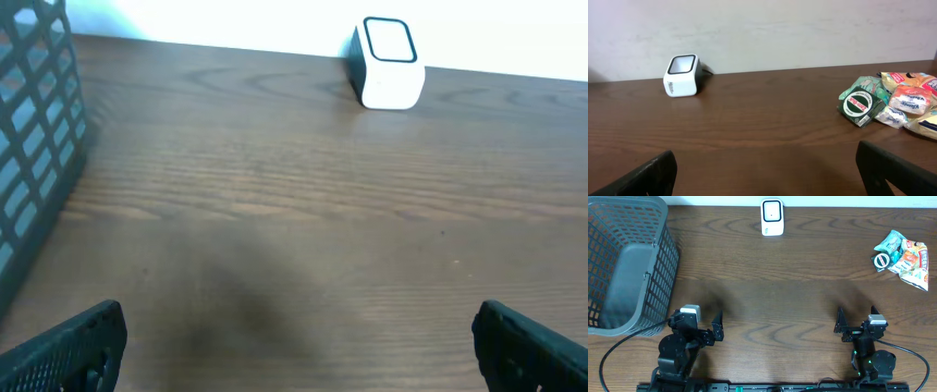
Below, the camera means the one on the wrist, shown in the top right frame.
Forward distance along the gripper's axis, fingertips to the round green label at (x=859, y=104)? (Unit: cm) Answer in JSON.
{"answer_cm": 23.3}
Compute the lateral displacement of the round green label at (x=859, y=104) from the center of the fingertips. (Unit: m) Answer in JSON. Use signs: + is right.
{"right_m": 0.188}
